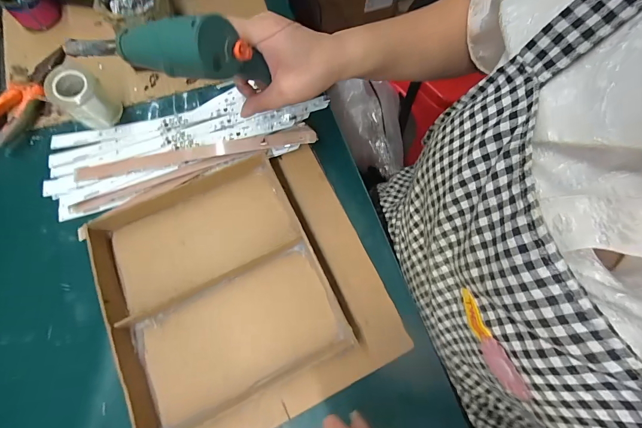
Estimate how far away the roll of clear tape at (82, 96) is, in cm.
39.1
